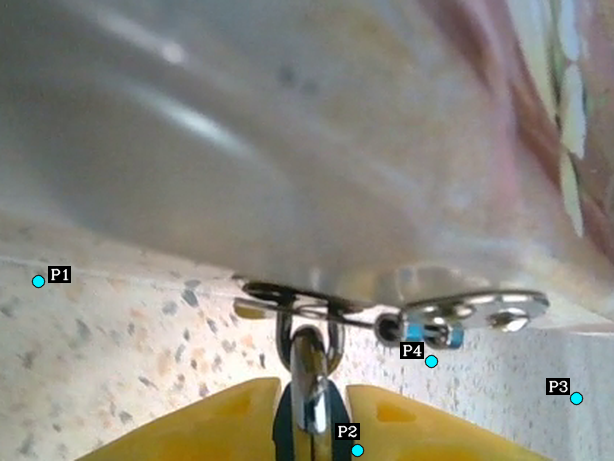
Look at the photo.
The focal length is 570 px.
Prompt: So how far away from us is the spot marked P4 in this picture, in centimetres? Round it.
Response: 22cm

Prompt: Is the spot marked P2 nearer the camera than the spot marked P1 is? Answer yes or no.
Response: yes

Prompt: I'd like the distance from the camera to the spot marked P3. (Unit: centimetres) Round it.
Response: 40cm

